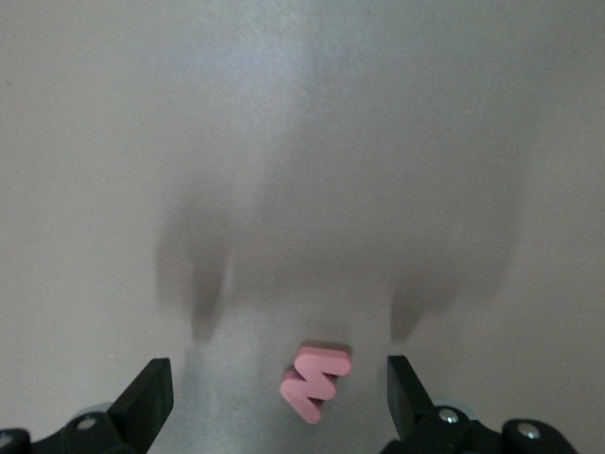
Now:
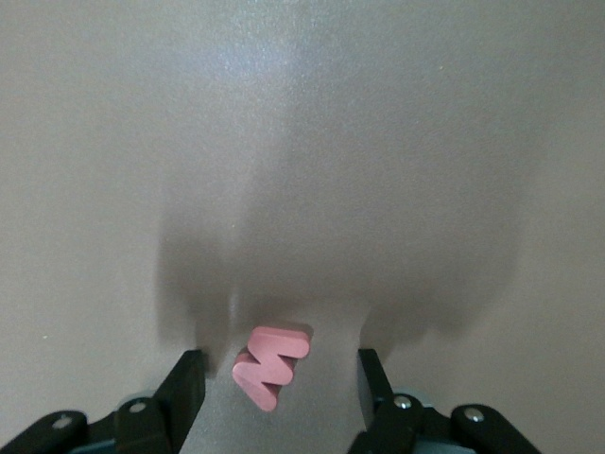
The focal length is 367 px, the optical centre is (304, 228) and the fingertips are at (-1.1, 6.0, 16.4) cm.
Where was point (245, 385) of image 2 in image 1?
[292, 400]
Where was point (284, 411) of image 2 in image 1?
[325, 423]
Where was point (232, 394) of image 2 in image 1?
[278, 408]
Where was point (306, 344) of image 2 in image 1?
[347, 363]
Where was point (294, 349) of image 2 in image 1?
[336, 367]
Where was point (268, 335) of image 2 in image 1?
[313, 355]
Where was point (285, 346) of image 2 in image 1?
[329, 365]
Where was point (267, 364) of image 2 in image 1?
[313, 381]
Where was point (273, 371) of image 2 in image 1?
[318, 387]
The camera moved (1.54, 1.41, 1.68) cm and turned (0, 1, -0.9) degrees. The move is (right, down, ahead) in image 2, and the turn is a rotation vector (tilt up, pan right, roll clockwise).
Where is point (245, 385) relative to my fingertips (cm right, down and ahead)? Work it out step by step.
Same point in image 1: (292, 400)
Lens distortion: small
Without the rotation = (292, 400) rotated by (0, -1, 0.9) degrees = (283, 400)
Shift in x = 283 − 245 = 38 px
Pixels from centre = 283 − 304 = -21 px
Depth = (focal length × move right − pixels from centre × move ahead) / shift = (367 × 1.54 − (-21) × 1.68) / 38 = (565.18 − (-35.28)) / 38 = 600.46 / 38 = 15.8 cm
Right of the camera = (x − centre x) × depth / focal length = (245 − 304) × 15.8 / 367 = -2.5 cm
Down from the camera = (y − centre y) × depth / focal length = (385 − 228) × 15.8 / 367 = 6.8 cm
Offset = (right, down, depth) − fingertips = (-2.5, 6.8, 15.8) − (-1.1, 6.0, 16.4) = (-1.4, 0.8, -0.6) cm
Between the fingers? yes
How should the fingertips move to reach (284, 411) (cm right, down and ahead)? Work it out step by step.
Same point in image 1: (325, 423)
Lens distortion: small
Without the rotation = (325, 423) rotated by (0, -1, 0.9) degrees = (316, 423)
Shift in x = 316 − 284 = 32 px
Pixels from centre = 316 − 304 = 12 px
Depth = (focal length × move right − pixels from centre × move ahead) / shift = (367 × 1.54 − 12 × 1.68) / 32 = (565.18 − 20.16) / 32 = 545.02 / 32 = 17.0 cm
Right of the camera = (x − centre x) × depth / focal length = (284 − 304) × 17.0 / 367 = -0.9 cm
Down from the camera = (y − centre y) × depth / focal length = (411 − 228) × 17.0 / 367 = 8.5 cm
Offset = (right, down, depth) − fingertips = (-0.9, 8.5, 17.0) − (-1.1, 6.0, 16.4) = (0.2, 2.5, 0.6) cm
Between the fingers? no
